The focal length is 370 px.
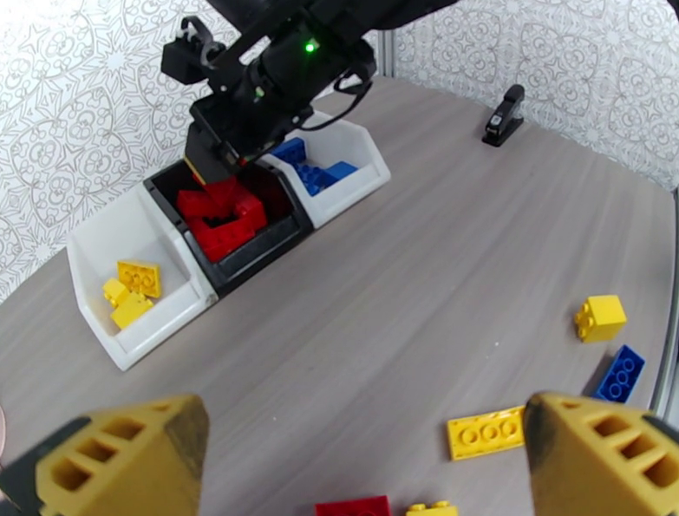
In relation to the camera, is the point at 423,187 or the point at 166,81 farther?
the point at 166,81

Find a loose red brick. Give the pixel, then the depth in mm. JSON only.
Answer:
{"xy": [352, 509], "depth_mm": 192}

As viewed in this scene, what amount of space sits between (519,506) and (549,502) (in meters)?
0.185

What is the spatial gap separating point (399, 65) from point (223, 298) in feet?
2.378

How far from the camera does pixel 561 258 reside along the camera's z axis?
0.344 metres

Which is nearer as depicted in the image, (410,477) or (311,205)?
(410,477)

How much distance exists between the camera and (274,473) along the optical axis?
0.228m

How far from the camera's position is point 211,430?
0.833 ft

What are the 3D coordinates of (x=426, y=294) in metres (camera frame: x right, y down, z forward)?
(0.081, 0.034, 0.332)

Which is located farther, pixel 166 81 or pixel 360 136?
pixel 166 81

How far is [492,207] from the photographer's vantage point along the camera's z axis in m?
0.409

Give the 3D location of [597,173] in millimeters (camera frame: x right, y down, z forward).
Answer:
(412, -133, 452)

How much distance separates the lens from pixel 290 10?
0.597 feet

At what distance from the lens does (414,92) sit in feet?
2.225

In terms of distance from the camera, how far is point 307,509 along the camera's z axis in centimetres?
20.7

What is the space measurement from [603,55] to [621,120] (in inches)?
5.09

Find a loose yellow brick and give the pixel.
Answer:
(432, 511)

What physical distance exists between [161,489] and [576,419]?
0.102 m

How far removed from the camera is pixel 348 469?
0.229m
